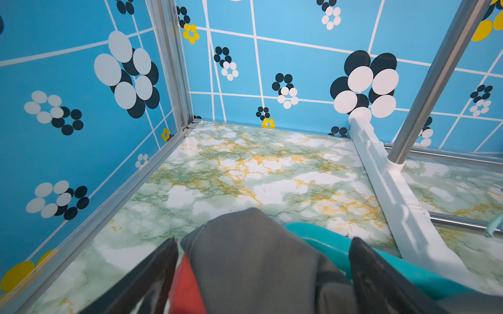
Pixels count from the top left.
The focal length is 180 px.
teleop check: sideways distance from claw to the grey garment at (252, 266)?
=> Measured left/right from the fingertips, the grey garment at (252, 266) sits 0.4 cm left.
